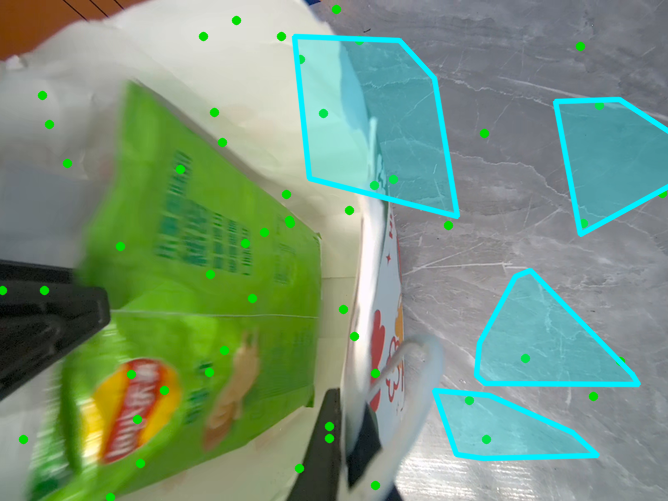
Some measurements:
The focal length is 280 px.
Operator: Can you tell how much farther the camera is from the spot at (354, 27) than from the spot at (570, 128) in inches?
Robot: About 4.4 inches
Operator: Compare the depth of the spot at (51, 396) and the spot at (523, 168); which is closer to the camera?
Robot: The spot at (51, 396)
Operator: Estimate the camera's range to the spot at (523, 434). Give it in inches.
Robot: About 10.2 inches
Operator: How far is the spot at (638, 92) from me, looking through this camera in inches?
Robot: About 10.9 inches
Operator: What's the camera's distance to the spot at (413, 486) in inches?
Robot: About 11.0 inches
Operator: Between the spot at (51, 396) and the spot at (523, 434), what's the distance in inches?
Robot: About 13.4 inches
